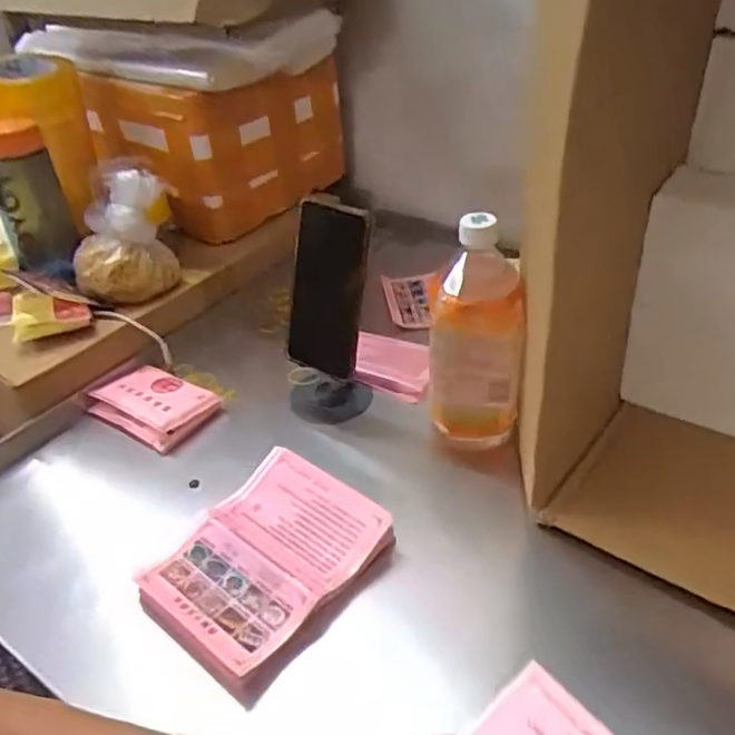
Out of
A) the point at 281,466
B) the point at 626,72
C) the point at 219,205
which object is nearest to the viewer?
the point at 626,72

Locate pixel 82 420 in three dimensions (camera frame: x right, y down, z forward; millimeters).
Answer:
(-289, 54, 691)

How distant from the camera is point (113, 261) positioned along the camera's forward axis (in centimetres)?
72.1

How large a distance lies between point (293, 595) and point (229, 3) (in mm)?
587

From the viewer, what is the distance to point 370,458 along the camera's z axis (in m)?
0.615

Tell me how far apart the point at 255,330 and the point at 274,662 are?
1.323ft

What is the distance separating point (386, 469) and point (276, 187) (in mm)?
423

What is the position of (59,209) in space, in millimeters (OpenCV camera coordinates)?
(-348, -178, 769)

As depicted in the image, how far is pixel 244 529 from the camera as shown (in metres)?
0.538

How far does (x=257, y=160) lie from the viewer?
829mm

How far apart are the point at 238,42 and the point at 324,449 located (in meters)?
0.443

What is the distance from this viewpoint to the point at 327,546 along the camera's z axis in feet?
1.703

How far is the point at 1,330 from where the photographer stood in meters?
0.710

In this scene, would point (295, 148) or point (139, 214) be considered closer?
point (139, 214)

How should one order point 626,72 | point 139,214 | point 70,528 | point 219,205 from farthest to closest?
point 219,205 > point 139,214 > point 70,528 > point 626,72

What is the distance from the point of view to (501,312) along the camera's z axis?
1.760 feet

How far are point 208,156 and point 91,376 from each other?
282 millimetres

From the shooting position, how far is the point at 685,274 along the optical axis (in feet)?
1.912

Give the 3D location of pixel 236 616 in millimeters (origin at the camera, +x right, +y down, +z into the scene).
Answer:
(-92, 174, 476)

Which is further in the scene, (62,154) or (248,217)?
(248,217)

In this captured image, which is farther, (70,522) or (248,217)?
(248,217)

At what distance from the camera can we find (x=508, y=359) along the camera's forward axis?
0.546 meters

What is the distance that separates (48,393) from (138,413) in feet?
0.351
